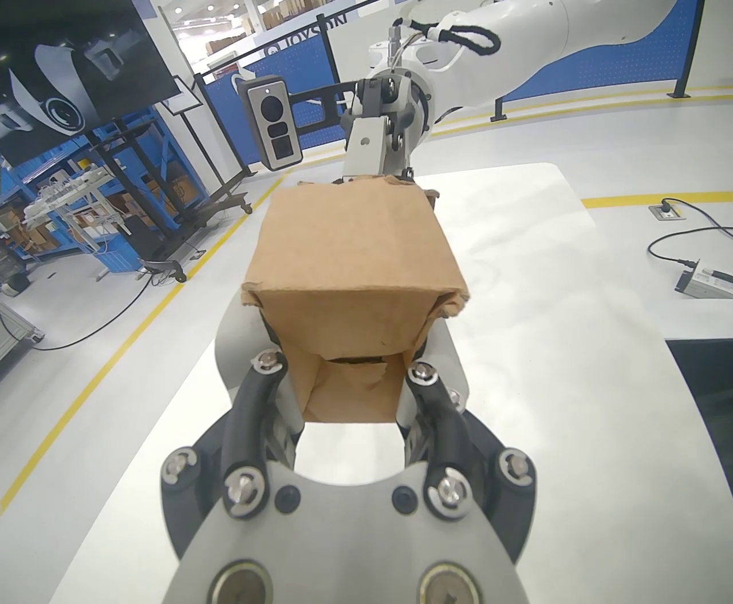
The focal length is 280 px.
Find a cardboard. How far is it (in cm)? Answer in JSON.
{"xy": [352, 271], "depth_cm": 8.2}
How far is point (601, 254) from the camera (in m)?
0.373
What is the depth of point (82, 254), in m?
3.396
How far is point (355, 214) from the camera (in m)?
0.099
